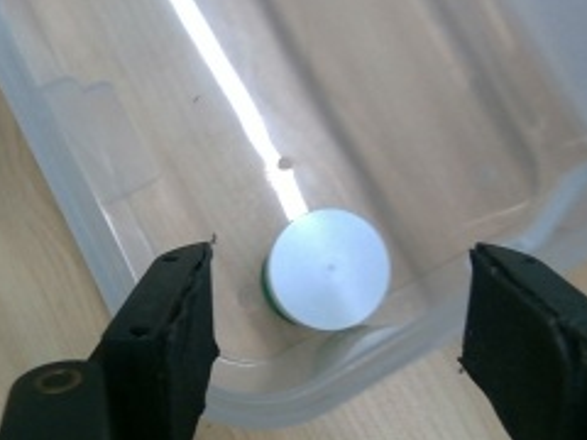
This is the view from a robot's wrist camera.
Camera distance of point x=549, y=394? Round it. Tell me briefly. Point x=549, y=394 sits about 0.07 meters away.
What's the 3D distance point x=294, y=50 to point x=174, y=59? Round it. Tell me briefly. The distance is about 0.05 meters.
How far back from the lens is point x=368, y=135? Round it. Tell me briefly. Estimated at 0.24 meters.
